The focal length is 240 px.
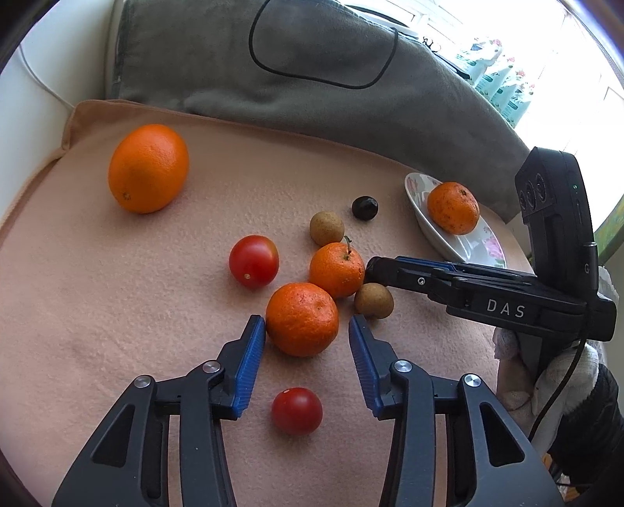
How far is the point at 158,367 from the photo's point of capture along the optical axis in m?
0.10

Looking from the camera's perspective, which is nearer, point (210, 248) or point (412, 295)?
point (210, 248)

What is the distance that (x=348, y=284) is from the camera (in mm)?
146

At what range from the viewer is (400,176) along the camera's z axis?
31.7 cm

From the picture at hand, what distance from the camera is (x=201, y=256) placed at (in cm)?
14.6

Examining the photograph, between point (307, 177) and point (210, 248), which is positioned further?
point (307, 177)

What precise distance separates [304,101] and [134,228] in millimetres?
222

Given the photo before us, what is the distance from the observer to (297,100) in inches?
9.18

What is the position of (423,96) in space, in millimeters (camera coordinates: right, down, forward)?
(145, -204, 223)

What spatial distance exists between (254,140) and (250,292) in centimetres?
19.0

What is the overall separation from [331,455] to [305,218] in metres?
0.17

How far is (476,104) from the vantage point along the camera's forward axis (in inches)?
9.02

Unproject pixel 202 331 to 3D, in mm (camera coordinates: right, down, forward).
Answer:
(-57, 39, 117)

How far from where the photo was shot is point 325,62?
0.20 metres

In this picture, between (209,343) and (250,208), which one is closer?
(209,343)

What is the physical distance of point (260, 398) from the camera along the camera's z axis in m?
0.11

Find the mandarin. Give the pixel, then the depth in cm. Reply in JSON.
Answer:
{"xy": [302, 319], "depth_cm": 11.2}

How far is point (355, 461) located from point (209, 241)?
0.542 feet
